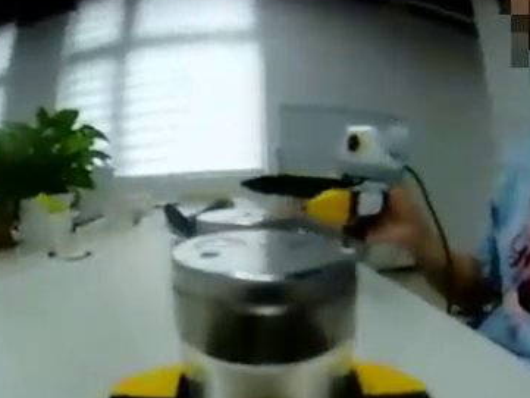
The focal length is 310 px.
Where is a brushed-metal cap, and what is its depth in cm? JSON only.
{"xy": [266, 295], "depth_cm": 7.2}
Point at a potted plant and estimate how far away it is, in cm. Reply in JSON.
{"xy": [44, 159], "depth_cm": 59.9}
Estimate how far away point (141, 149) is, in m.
2.165
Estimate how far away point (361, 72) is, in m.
2.281
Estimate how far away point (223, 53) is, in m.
2.127
